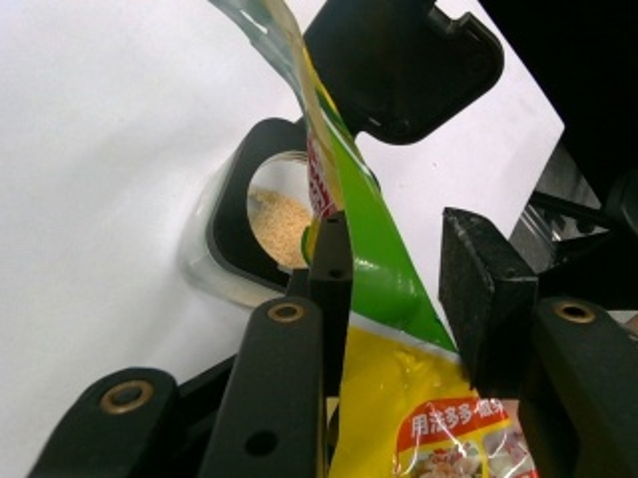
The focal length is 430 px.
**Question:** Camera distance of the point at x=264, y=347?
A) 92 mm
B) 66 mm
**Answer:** B)

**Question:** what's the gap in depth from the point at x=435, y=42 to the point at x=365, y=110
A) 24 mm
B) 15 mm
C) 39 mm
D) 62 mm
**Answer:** C)

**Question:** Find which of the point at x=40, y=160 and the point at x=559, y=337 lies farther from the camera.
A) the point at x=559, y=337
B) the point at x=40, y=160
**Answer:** B)

